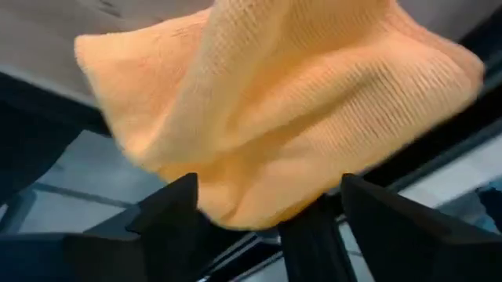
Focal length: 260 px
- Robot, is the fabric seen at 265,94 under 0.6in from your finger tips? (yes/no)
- No.
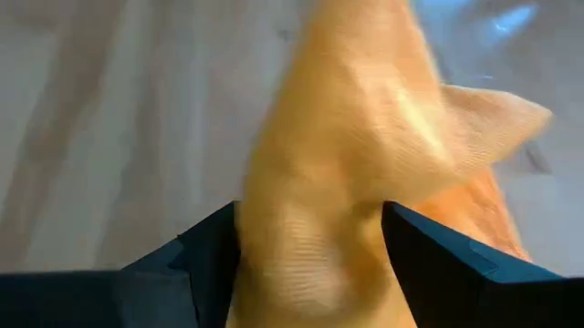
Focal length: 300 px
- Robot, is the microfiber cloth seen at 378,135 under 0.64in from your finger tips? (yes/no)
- No.
